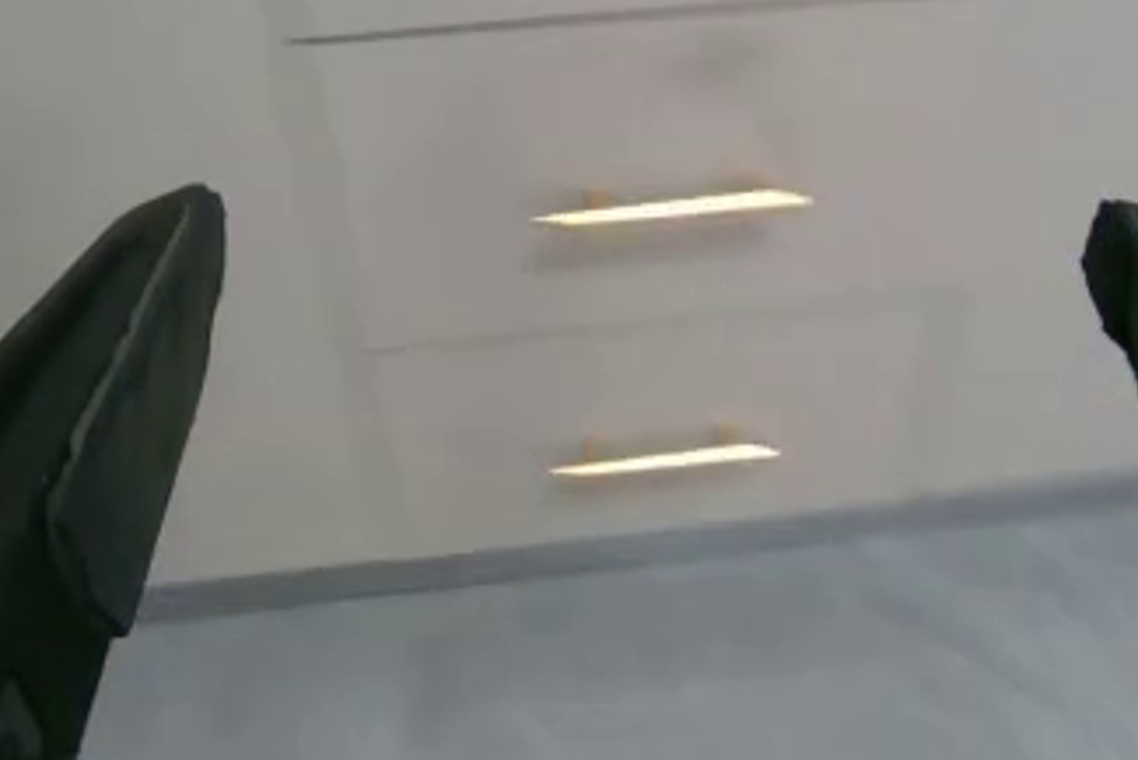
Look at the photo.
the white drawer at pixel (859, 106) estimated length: 41.5 cm
